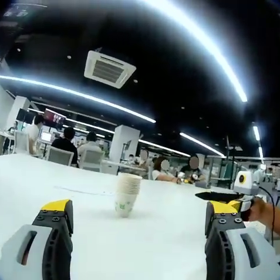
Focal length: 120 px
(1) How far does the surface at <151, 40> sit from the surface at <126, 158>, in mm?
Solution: 3953mm
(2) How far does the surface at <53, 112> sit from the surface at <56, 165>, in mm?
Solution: 2379mm
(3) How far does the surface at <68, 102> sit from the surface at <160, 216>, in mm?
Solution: 5799mm
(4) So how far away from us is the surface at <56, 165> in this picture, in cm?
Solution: 78.8cm
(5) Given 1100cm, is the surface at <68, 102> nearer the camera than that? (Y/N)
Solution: Y
